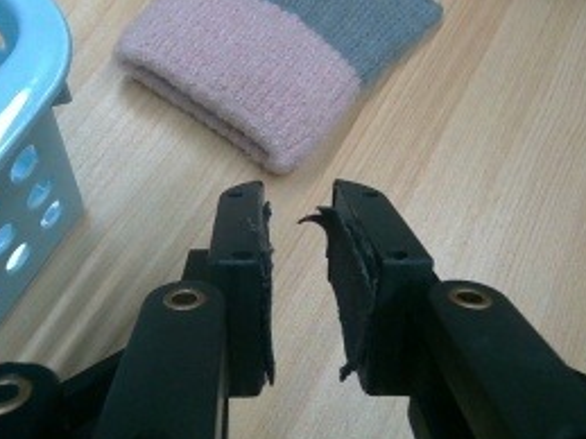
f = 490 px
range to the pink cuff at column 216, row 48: 17 cm
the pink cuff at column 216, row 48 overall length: 8 cm
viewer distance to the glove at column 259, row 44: 18 cm
